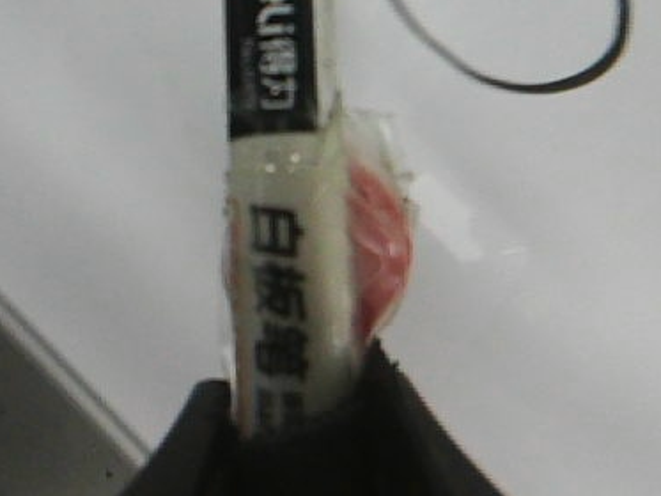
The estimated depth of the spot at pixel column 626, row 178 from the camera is 21.4 centimetres.
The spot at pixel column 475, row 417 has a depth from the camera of 25.1 centimetres.
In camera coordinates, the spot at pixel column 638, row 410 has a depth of 23.3 centimetres.
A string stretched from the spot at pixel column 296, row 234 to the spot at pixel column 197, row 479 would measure 3.9 centimetres.
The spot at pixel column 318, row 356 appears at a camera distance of 11.7 centimetres.
